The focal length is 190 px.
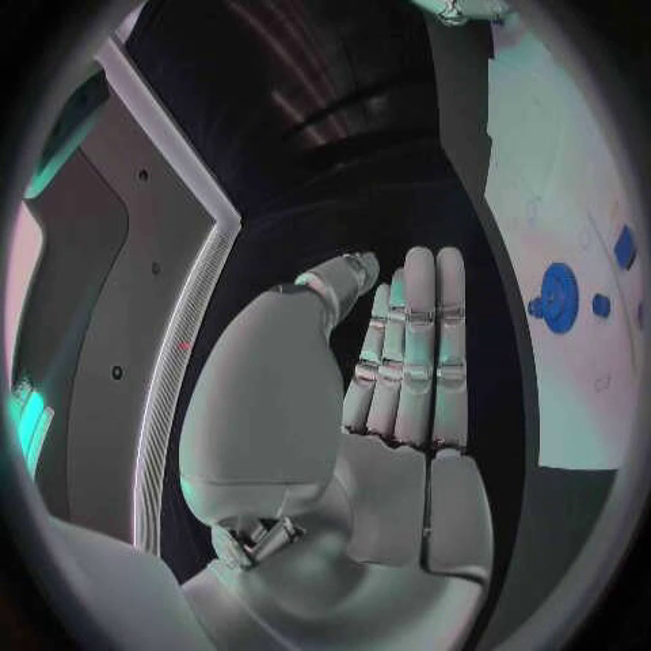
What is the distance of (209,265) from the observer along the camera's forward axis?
4.425 feet

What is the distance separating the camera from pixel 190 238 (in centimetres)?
121.8

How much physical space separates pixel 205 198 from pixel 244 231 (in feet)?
1.514

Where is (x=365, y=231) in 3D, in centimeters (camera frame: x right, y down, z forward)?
(18.7, -36.9, 82.5)

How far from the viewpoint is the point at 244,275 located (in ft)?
3.965

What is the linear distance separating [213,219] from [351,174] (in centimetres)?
125.4

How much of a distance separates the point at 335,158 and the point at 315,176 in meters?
0.211

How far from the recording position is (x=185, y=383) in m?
1.130

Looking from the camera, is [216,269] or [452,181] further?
[216,269]

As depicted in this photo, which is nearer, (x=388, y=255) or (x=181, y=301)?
(x=388, y=255)

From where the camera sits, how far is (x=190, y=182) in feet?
3.714

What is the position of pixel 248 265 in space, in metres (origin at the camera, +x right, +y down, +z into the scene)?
(-0.564, -0.358, 1.229)

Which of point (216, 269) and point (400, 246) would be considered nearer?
point (400, 246)

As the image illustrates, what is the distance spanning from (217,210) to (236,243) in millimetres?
340

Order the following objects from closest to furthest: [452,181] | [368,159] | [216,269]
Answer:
[452,181] → [368,159] → [216,269]

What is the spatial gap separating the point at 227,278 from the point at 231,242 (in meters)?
0.394

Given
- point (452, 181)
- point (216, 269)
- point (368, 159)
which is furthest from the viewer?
point (216, 269)

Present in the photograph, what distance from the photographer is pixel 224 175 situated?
4.353 ft

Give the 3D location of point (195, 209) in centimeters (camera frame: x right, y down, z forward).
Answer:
(-113.4, -81.5, 122.5)

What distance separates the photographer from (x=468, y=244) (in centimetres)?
56.6

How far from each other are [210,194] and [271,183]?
24.08 inches

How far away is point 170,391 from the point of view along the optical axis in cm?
105.3

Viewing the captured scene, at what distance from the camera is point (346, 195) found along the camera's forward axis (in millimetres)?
975
